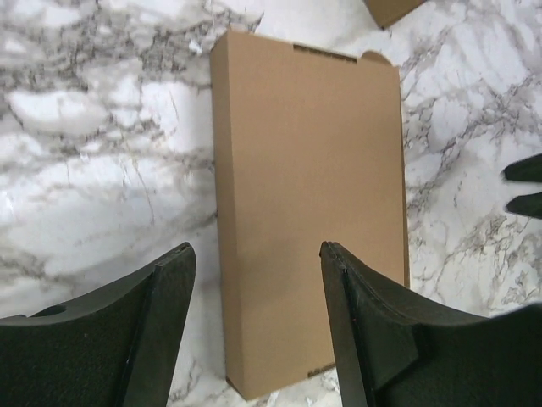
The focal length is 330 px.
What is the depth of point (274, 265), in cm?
18.7
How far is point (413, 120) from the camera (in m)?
0.305
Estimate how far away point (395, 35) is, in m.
0.294
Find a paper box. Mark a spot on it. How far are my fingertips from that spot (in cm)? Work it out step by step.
Where the fingertips would meet: at (258, 249), depth ≈ 14.9 cm
Paper box: at (309, 212), depth ≈ 19.9 cm
Ahead = object depth − fingertip depth = 19.9 − 14.9 = 5.0 cm
Right of the fingertips ≈ 2.8 cm
Down from the fingertips ≈ -1.6 cm
Distance = √(ahead² + right² + down²) = √(5.0² + 2.8² + (-1.6)²) = 5.9 cm
